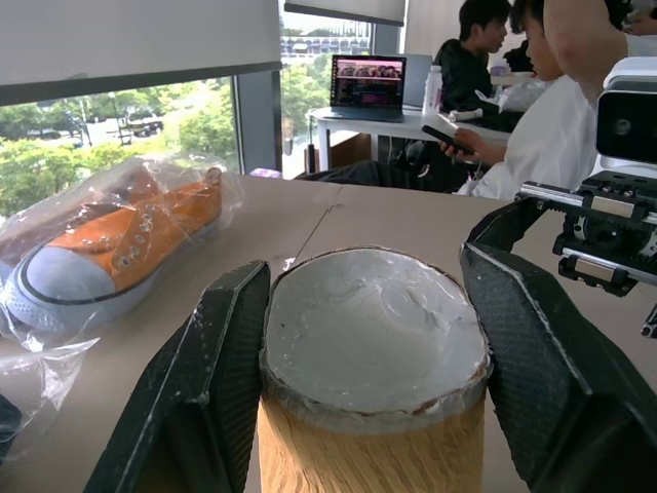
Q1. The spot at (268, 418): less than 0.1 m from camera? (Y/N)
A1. Y

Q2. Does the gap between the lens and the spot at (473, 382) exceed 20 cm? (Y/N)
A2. N

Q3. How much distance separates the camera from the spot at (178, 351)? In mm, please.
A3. 67 mm

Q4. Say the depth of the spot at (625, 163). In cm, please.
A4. 20.5 cm

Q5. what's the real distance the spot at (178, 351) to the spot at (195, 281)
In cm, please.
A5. 34.6 cm

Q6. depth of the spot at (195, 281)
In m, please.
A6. 0.396 m

